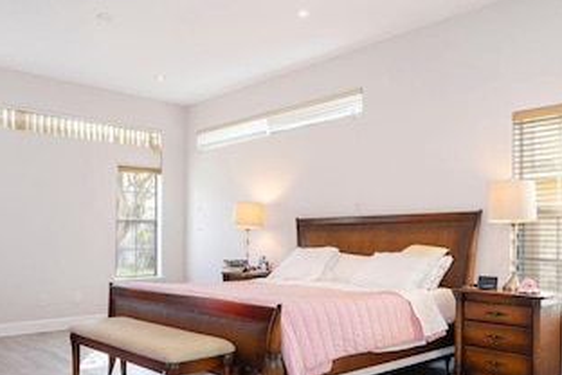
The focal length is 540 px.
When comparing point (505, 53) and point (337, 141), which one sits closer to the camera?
point (505, 53)

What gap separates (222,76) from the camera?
20.8 ft

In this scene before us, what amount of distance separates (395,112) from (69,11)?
2877 millimetres

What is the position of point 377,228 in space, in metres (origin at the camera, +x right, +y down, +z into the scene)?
(0.90, 0.39, 4.93)

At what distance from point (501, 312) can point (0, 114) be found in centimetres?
548

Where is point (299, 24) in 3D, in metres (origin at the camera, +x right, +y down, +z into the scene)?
(0.18, -1.38, 4.78)

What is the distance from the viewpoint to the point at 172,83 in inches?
261

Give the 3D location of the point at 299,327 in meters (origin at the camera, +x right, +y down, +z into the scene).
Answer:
(0.11, 0.80, 2.99)

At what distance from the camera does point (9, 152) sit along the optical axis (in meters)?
6.12

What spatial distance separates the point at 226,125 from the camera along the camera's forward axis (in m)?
6.97

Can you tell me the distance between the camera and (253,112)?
6.59 m

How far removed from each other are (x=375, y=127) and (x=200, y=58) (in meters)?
1.94

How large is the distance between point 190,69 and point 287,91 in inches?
42.6

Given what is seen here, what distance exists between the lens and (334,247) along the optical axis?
5.16 metres

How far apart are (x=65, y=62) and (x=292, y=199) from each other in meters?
2.77

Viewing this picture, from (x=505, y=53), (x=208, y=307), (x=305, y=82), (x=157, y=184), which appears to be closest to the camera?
(x=208, y=307)

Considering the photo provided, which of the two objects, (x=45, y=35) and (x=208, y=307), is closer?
(x=208, y=307)

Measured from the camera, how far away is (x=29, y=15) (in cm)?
470

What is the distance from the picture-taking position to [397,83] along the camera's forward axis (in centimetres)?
498

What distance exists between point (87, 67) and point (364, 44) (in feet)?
9.83

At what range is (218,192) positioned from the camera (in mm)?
7028

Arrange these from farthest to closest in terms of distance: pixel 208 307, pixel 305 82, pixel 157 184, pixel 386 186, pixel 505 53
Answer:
pixel 157 184, pixel 305 82, pixel 386 186, pixel 505 53, pixel 208 307
